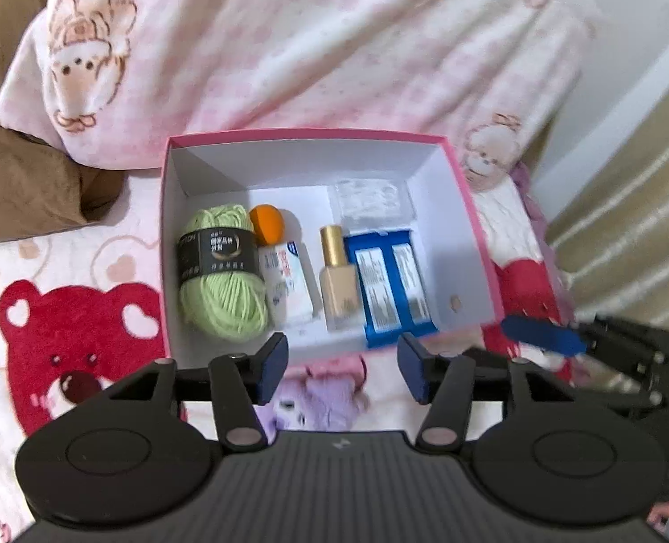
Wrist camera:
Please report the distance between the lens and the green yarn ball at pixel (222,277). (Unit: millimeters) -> Somewhere near 261 mm.
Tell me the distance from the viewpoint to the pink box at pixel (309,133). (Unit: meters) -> That's 0.288 m.
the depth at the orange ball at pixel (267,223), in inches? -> 12.5 in from the camera.
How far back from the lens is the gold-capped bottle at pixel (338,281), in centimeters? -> The gold-capped bottle at pixel (338,281) sits about 32.9 cm away.
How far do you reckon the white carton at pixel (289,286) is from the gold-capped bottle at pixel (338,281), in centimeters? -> Close to 4.9 cm.
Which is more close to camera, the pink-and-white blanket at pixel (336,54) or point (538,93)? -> That's the pink-and-white blanket at pixel (336,54).
